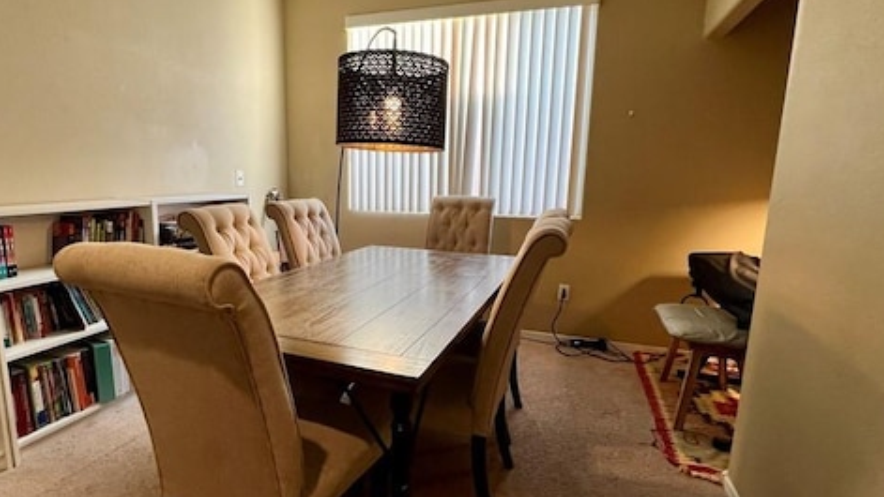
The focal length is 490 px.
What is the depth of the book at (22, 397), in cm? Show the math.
Opposite edges: (16, 364), (27, 435)
Real size: about 30.6 cm
Size in the image = sqrt((27 - 16)^2 + (435 - 364)^2) = 72 px
Depth = focal length * real size / size in the image = 490 * 30.6 / 72 = 208.2 cm
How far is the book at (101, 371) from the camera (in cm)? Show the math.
Opposite edges: (100, 339), (106, 403)
Real size: about 31.5 cm
Size in the image = sqrt((106 - 100)^2 + (403 - 339)^2) = 64 px
Depth = focal length * real size / size in the image = 490 * 31.5 / 64 = 241.2 cm
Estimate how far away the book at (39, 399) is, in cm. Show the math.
Opposite edges: (35, 362), (43, 427)
Real size: about 28.5 cm
Size in the image = sqrt((43 - 35)^2 + (427 - 362)^2) = 65 px
Depth = focal length * real size / size in the image = 490 * 28.5 / 65 = 214.8 cm
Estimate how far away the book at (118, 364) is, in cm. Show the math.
Opposite edges: (113, 340), (119, 397)
Real size: about 29.1 cm
Size in the image = sqrt((119 - 113)^2 + (397 - 340)^2) = 57 px
Depth = focal length * real size / size in the image = 490 * 29.1 / 57 = 250.2 cm
